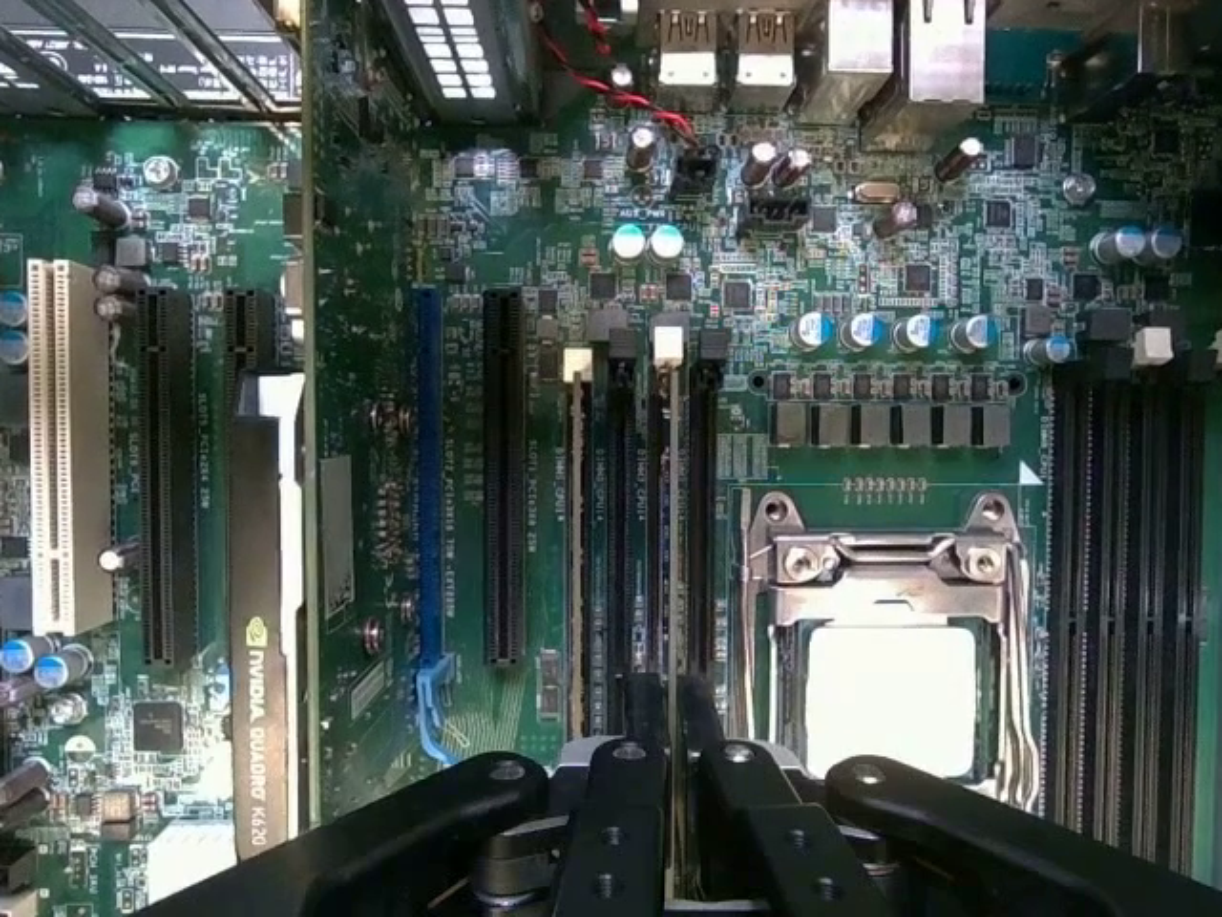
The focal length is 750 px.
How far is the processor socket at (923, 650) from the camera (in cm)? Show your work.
Physical span: about 6.7 cm
Endpoints: (770, 649), (1029, 651)
Span in the image = sqrt((1029 - 770)^2 + (651 - 649)^2) = 259 px
Distance = focal length * physical span / span in the image = 750 * 6.7 / 259 = 19.4 cm
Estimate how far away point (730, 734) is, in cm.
18.7
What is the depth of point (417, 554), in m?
0.174
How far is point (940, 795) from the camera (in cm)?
9.6
